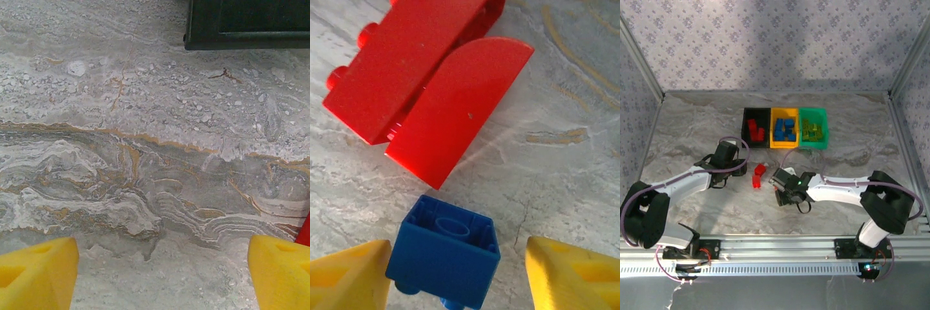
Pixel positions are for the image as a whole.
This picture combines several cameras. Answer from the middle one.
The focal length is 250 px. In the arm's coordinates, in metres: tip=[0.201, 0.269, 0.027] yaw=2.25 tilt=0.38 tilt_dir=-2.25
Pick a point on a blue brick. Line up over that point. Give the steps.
Blue brick: pixel (446, 255)
Going straight down, the gripper lands at: (459, 250)
Error right in the image: about -0.003 m
Error up in the image: about 0.008 m
Image right, in the arm's axes = (cos(yaw), sin(yaw)) = (cos(2.25), sin(2.25)) = (-0.628, 0.778)
Image up, in the arm's axes = (-sin(yaw), cos(yaw)) = (-0.778, -0.628)
Move = error right * image right + error up * image up = -0.003 * (-0.628, 0.778) + 0.008 * (-0.778, -0.628) = (-0.004, -0.007) m
New position = tip + move = (0.201, 0.269) + (-0.004, -0.007) = (0.197, 0.262) m
Distance to move = sqrt((-0.004)^2 + (-0.007)^2) = 0.008 m
Lined up before moving (within 0.02 m)? 0.008 < 0.02, so yes
